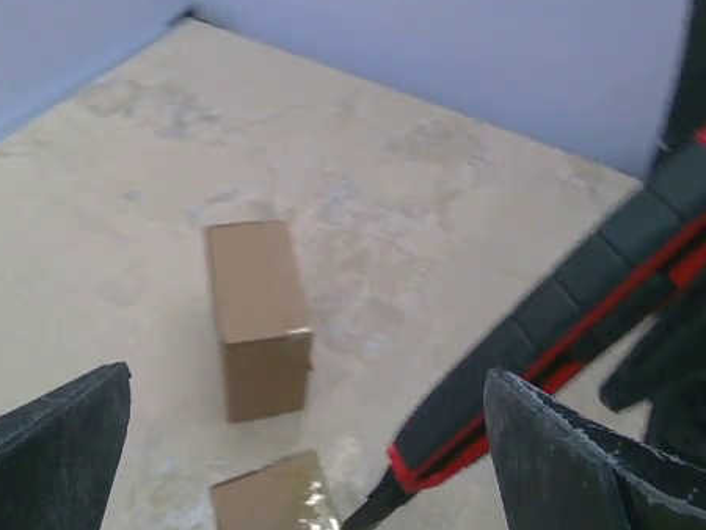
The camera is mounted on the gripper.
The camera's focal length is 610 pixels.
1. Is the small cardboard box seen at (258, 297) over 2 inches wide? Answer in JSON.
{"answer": true}
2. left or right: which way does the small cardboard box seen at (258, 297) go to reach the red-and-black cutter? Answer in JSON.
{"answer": "right"}
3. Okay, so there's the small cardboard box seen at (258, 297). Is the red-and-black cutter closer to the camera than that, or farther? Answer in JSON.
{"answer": "closer"}
